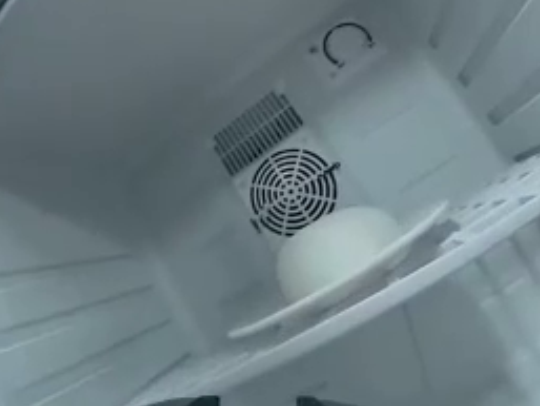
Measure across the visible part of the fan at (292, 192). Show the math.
Real size ≈ 8.1 cm
Edge pixels: (248, 192), (337, 192)
Apparent size = 337 - 248 = 89 px
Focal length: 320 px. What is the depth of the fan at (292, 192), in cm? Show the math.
Depth = focal length * real size / apparent size = 320 * 8.1 / 89 = 29.1 cm
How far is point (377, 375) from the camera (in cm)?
27.4
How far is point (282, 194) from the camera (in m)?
0.285
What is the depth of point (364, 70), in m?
0.257
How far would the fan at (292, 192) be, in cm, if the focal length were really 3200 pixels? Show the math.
Depth = focal length * real size / apparent size = 3200 * 8.1 / 89 = 291.2 cm
